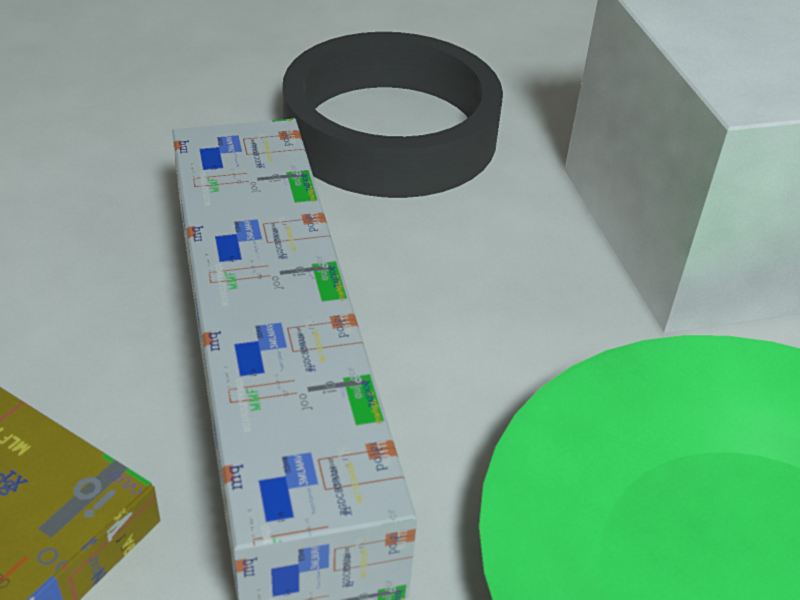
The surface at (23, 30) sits 504 mm from the camera.
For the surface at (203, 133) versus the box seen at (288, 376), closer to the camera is the box seen at (288, 376).
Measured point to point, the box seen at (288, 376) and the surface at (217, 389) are 20 mm apart.
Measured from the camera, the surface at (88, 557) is 277 mm away.
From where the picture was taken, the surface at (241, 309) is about 313 mm away.
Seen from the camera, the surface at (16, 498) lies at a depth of 284 mm.
